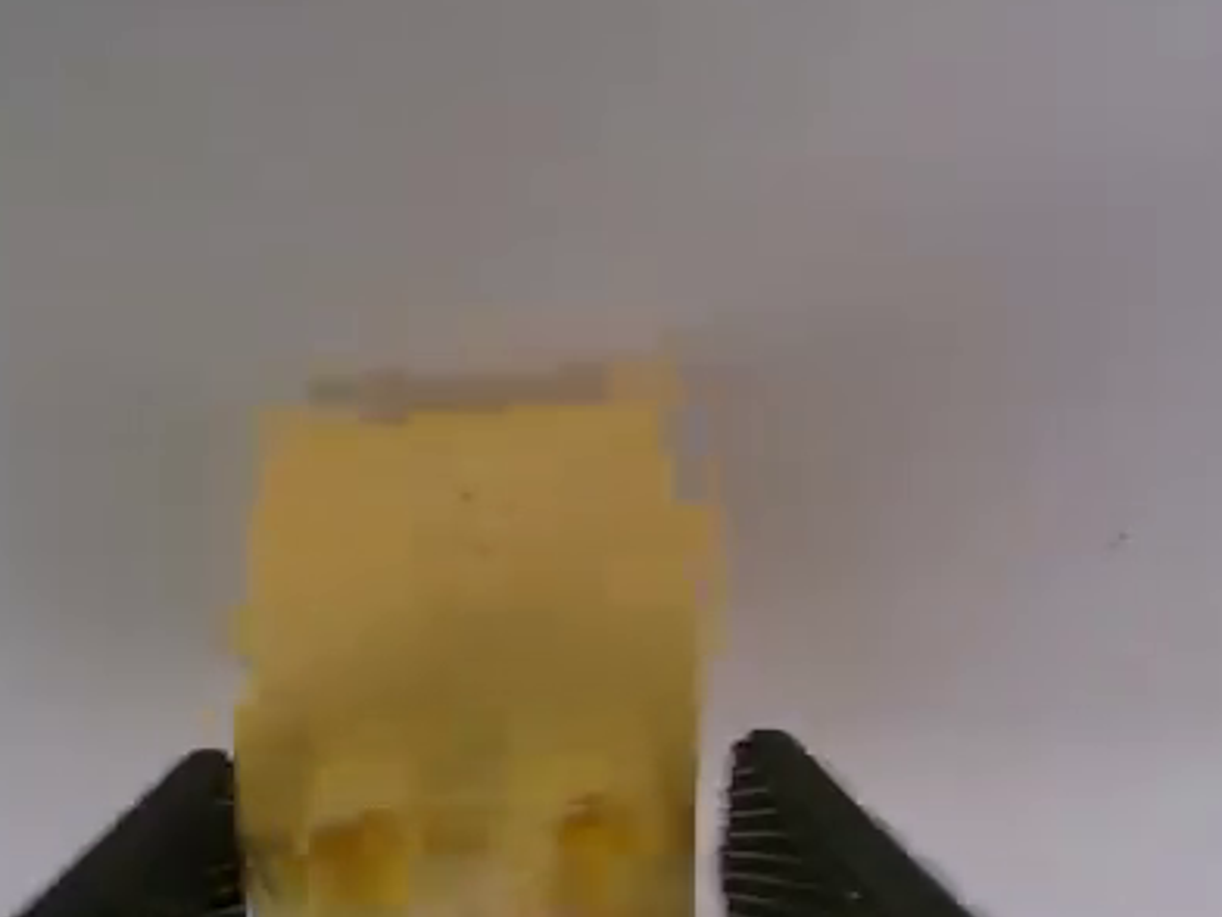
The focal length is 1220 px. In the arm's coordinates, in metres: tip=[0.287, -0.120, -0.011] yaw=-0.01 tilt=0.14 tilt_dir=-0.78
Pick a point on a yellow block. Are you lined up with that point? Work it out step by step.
Yellow block: at (475, 619)
Going straight down, the gripper lands at: (491, 809)
Offset right in the image: about -0.001 m
Offset up in the image: about 0.021 m
Image right, in the arm's axes = (cos(yaw), sin(yaw)) = (cos(-0.01), sin(-0.01)) = (1.000, -0.010)
Image up, in the arm's axes = (-sin(yaw), cos(yaw)) = (0.010, 1.000)
Move = offset right * image right + offset up * image up = -0.001 * (1.000, -0.010) + 0.021 * (0.010, 1.000) = (-0.001, 0.021) m
Goal = tip + move = (0.287, -0.120) + (-0.001, 0.021) = (0.286, -0.099) m
Length of the move = sqrt((-0.001)^2 + 0.021^2) = 0.021 m
Lined up (within 0.02 m)? 0.021 >= 0.02, so no
